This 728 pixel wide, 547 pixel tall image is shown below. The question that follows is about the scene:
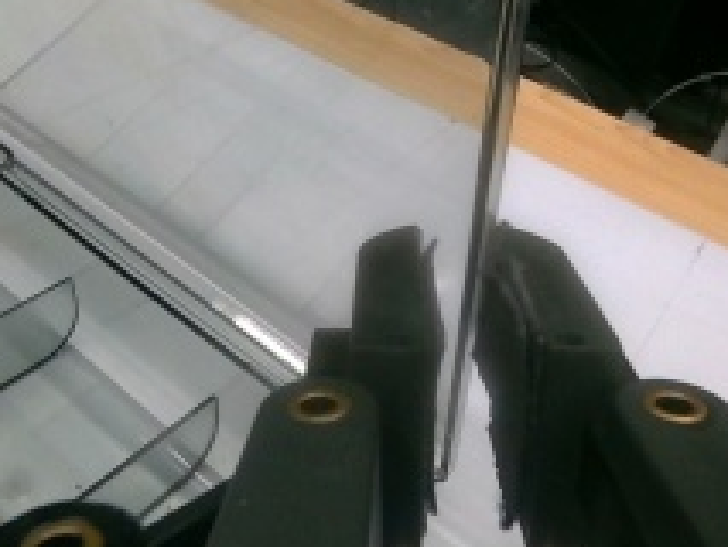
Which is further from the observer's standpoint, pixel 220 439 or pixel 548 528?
pixel 220 439

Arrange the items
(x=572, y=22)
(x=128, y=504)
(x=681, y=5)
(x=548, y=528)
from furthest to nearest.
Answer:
(x=572, y=22)
(x=681, y=5)
(x=128, y=504)
(x=548, y=528)

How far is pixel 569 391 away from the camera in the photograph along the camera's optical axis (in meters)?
0.077

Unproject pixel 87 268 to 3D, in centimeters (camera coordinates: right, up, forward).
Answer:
(-7.5, 0.1, 20.4)

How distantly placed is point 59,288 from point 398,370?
6.24 inches

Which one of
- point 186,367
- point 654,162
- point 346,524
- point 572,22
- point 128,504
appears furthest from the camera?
point 572,22

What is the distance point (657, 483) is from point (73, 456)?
0.566 ft

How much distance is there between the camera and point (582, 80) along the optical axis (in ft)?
5.798

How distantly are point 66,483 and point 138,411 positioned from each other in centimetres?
2.6

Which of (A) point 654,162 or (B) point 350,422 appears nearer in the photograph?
(B) point 350,422

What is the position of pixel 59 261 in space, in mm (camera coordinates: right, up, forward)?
(-85, 3, 211)

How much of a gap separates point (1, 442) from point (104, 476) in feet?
0.103

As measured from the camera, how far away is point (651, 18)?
1.497 m

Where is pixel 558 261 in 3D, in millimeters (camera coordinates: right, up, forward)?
(25, 2, 95)

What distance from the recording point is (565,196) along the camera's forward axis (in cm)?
30.6

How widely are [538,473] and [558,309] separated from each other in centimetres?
1.8

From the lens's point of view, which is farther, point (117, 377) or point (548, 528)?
point (117, 377)

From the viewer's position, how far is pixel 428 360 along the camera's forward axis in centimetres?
7.8

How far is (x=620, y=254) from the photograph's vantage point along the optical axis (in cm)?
28.2

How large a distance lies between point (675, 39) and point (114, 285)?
1.525 metres

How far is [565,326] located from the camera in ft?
0.264

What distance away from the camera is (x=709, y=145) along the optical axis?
1.585 m

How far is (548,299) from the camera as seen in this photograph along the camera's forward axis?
0.282 ft
